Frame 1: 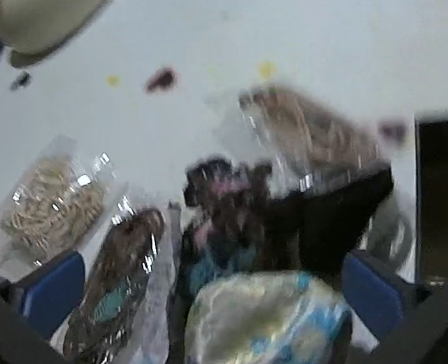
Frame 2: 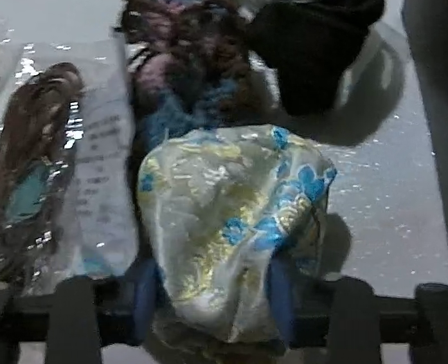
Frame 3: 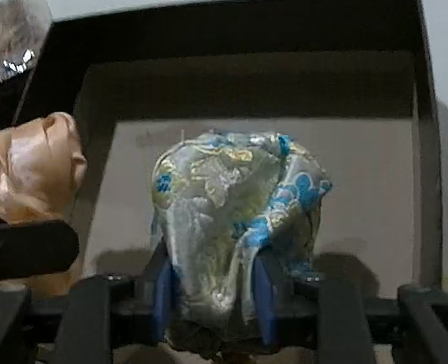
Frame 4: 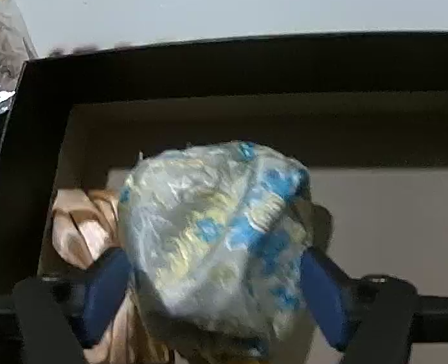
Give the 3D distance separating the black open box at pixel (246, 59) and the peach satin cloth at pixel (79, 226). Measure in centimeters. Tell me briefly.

roughly 10.5 cm

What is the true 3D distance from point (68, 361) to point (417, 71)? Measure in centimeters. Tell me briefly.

Best guess: 16.6 cm.

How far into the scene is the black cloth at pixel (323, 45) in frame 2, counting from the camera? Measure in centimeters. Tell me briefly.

Depth: 18.5 cm.

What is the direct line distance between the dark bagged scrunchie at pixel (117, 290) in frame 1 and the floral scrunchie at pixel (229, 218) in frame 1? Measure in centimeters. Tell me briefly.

Straight line: 10.9 cm.

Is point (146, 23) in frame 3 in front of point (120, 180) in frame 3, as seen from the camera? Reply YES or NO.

YES

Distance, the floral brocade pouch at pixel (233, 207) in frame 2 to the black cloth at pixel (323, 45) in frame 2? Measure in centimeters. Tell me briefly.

9.2 cm or so.

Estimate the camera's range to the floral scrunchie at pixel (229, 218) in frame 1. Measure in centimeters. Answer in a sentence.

It's 25.5 cm away.

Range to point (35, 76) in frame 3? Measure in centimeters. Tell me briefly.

23.8 cm from the camera.

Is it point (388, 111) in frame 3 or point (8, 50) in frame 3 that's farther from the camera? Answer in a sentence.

My answer is point (8, 50) in frame 3.

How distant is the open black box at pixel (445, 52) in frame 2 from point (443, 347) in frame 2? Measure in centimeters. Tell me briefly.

Somewhere around 14.0 cm.

